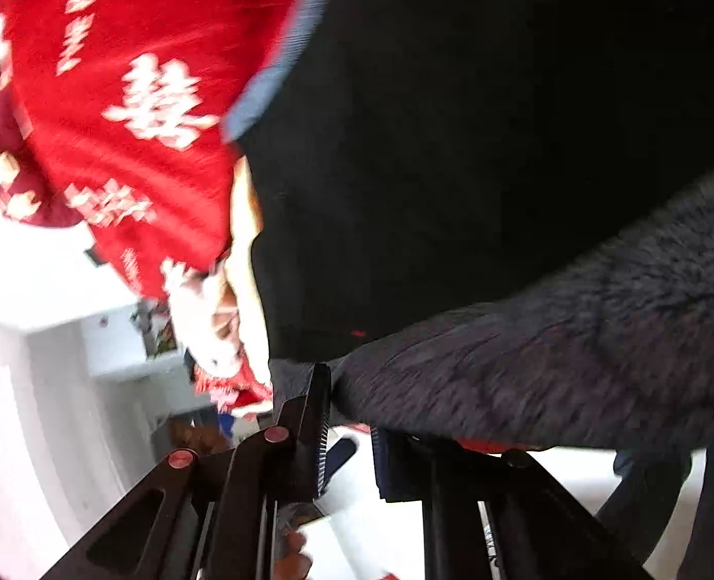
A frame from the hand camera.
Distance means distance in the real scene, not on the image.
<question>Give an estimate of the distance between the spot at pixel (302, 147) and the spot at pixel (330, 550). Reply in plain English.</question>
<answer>The vector from the spot at pixel (302, 147) to the spot at pixel (330, 550) has a length of 356.4 centimetres.</answer>
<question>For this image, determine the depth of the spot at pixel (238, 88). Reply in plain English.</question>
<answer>Along the camera's viewing axis, the spot at pixel (238, 88) is 39.4 centimetres out.</answer>
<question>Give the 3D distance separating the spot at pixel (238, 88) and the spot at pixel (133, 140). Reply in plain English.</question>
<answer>The direct distance between the spot at pixel (238, 88) and the spot at pixel (133, 140) works out to 24.3 centimetres.</answer>
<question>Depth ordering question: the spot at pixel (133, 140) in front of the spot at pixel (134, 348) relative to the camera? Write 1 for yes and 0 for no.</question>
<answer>1</answer>
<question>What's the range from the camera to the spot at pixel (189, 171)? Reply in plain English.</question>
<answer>In this image, the depth of the spot at pixel (189, 171) is roughly 53.1 centimetres.</answer>
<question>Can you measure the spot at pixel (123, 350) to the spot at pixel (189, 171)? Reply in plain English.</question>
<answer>In the real scene, the spot at pixel (123, 350) and the spot at pixel (189, 171) are separated by 307.8 centimetres, point to point.</answer>
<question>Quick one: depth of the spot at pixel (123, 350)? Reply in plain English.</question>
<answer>The spot at pixel (123, 350) sits 260.1 centimetres from the camera.</answer>
